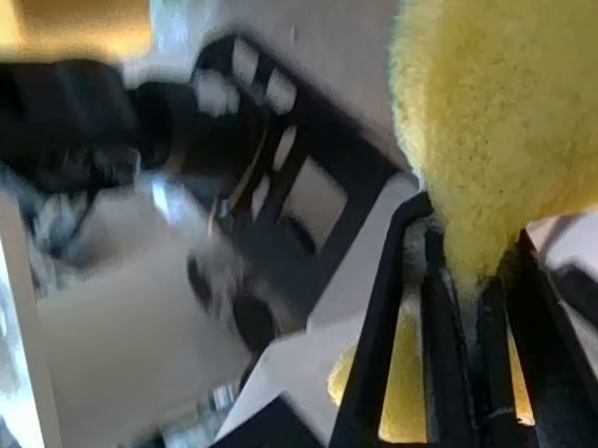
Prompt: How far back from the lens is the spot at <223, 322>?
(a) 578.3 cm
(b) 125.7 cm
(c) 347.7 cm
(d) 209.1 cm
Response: d

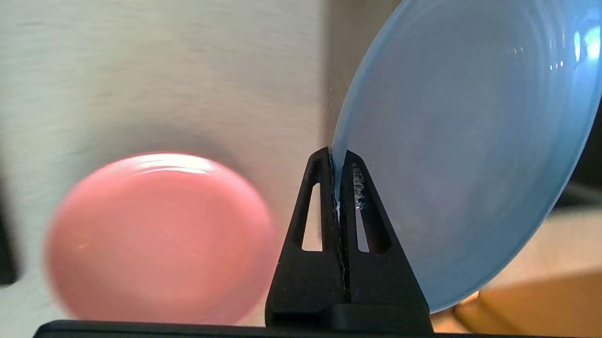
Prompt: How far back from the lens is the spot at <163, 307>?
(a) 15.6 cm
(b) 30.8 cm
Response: b

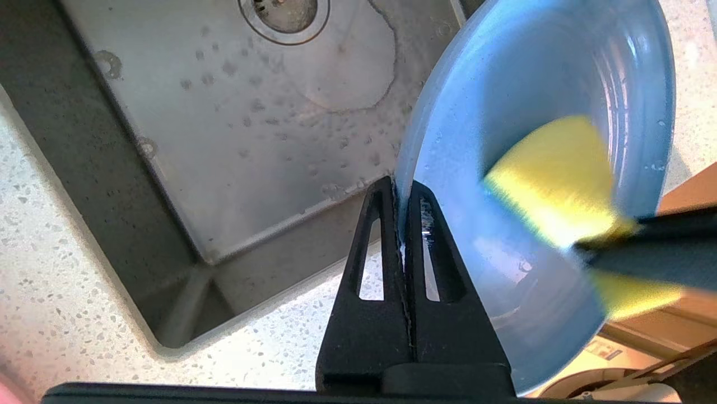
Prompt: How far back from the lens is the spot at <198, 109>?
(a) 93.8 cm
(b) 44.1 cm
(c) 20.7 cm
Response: b

